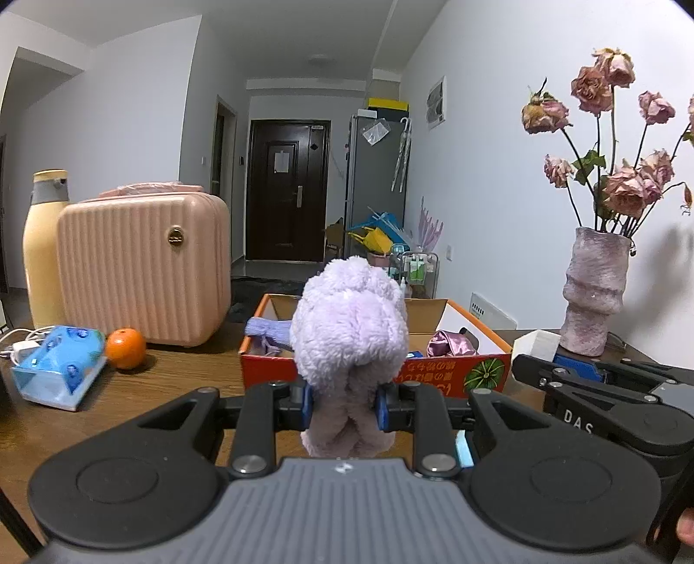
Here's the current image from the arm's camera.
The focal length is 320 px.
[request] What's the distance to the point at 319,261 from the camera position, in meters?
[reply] Depth: 4.895 meters.
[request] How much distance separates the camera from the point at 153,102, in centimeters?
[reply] 209.2 centimeters or so.
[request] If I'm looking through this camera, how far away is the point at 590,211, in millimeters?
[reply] The depth is 724 millimeters.
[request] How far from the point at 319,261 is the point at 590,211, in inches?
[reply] Around 170.1 inches.
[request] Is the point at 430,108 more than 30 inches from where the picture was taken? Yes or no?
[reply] Yes
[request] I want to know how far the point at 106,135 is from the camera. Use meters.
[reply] 2.108 meters.
